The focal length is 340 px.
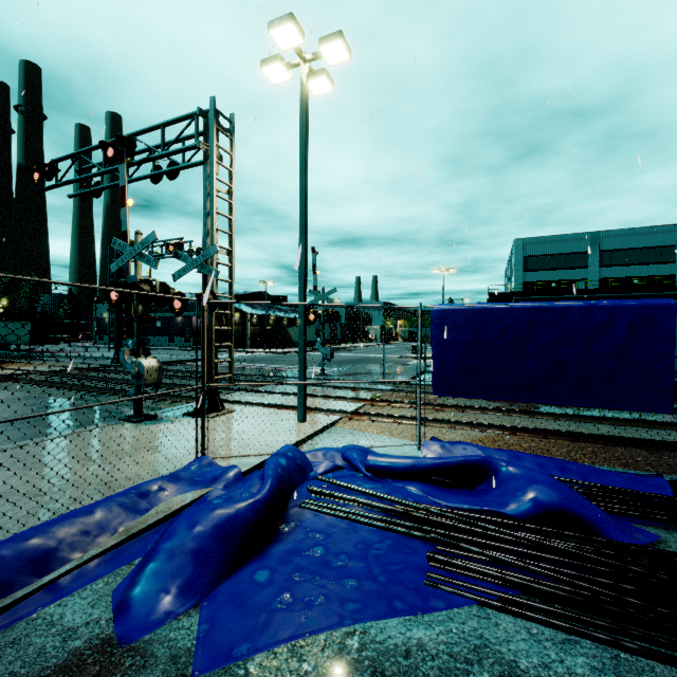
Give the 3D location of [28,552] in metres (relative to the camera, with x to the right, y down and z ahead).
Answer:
(-3.11, 2.15, 3.39)

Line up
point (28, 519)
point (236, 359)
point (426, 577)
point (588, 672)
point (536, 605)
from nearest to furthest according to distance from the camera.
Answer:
1. point (588, 672)
2. point (536, 605)
3. point (426, 577)
4. point (28, 519)
5. point (236, 359)

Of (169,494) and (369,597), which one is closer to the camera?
(369,597)

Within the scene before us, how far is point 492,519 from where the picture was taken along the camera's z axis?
4.40 m

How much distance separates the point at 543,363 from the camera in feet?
20.9

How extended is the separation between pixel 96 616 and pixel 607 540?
5.40 meters

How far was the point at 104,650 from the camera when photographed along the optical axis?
272 centimetres

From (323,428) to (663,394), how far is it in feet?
22.2

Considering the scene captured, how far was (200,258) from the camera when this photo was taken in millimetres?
9422

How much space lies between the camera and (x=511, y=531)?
394 centimetres

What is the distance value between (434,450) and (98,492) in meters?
5.49

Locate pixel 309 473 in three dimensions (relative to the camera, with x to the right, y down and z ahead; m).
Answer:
(-0.51, 2.35, 5.91)

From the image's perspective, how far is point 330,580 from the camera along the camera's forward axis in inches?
134

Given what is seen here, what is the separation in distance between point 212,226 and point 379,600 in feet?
30.6

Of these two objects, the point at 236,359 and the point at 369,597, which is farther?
the point at 236,359

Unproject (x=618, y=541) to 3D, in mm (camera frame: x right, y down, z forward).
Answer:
(3258, 2359, 3941)

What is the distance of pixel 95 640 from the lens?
280 centimetres

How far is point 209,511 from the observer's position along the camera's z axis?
12.5ft

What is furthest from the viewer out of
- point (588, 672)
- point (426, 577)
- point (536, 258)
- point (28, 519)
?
point (536, 258)

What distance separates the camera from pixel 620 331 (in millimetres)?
5879

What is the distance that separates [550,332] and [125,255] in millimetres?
10441

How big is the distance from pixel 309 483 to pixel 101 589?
2835 millimetres

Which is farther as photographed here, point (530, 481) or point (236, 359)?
point (236, 359)
